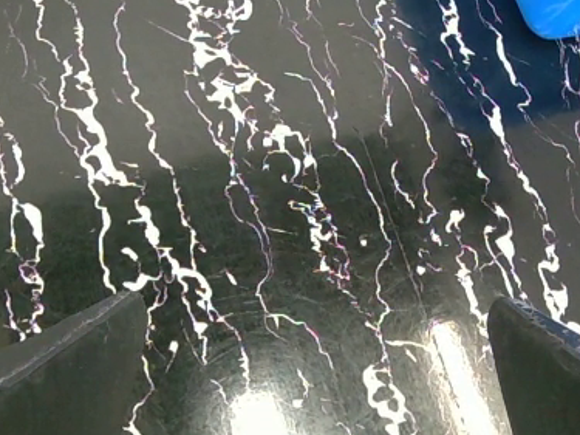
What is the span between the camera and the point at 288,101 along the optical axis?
1.541 feet

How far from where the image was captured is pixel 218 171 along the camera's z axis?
0.439 meters

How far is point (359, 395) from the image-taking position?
0.413 meters

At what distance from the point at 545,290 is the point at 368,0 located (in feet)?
0.929

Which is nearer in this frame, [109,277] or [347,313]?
[109,277]

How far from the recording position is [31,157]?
411mm

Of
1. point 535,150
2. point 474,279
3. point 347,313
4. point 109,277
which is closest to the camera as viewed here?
point 109,277

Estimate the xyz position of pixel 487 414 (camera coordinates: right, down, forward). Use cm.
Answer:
(14.5, 14.4, 43.0)

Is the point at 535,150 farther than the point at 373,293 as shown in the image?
Yes

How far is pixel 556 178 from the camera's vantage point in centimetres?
50.8

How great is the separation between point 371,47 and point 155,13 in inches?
6.86

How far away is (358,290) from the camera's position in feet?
1.428

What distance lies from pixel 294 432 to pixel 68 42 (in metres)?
0.315

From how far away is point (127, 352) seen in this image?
139 mm

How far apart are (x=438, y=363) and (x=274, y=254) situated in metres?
0.144

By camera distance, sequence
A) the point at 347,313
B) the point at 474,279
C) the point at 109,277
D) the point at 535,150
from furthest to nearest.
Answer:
1. the point at 535,150
2. the point at 474,279
3. the point at 347,313
4. the point at 109,277

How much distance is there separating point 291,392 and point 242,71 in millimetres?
241

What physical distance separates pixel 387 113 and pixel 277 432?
0.259 metres

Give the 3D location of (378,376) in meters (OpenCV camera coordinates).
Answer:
(0.062, 0.113, 0.420)

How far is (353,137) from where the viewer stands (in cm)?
47.3

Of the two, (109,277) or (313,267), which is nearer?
(109,277)

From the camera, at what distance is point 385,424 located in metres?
0.410

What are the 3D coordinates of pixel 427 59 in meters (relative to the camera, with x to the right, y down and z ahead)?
(0.118, -0.134, 0.513)
